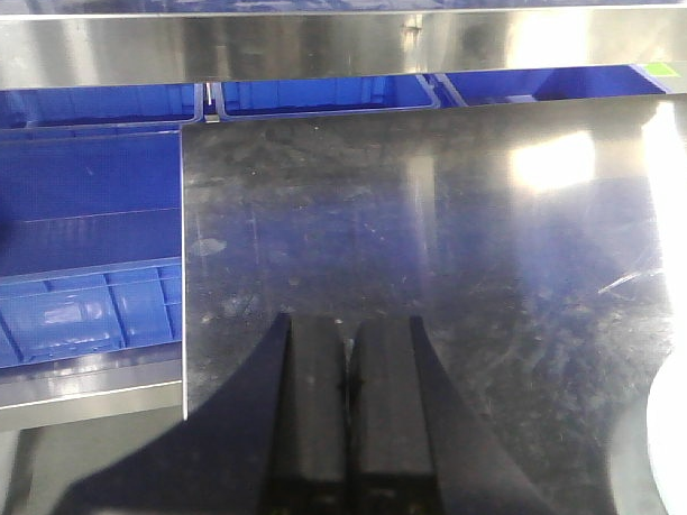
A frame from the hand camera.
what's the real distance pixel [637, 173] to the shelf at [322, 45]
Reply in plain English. The vector from pixel [637, 173] to the shelf at [322, 45] has a length of 30.3 cm.
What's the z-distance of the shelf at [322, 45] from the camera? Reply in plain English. The camera depth at the shelf at [322, 45] is 43.3 cm.
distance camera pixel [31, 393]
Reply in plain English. Seen from the camera, pixel [31, 393] lies at a depth of 74.9 cm.
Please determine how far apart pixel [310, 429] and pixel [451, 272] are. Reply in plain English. Measured point to point, pixel [310, 429] and pixel [451, 272] are 31.7 cm apart.
